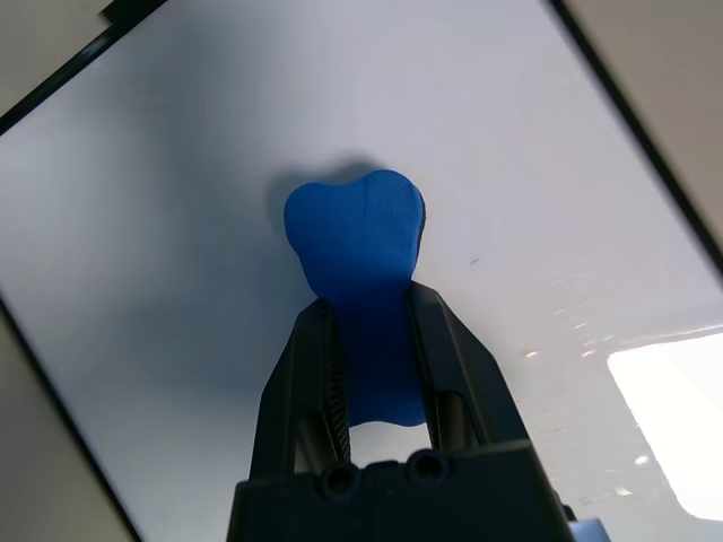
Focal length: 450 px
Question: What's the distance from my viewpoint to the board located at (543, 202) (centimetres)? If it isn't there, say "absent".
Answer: 15.3

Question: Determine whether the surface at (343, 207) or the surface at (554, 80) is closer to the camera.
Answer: surface at (343, 207)

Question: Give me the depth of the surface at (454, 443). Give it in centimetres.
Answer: 8.7

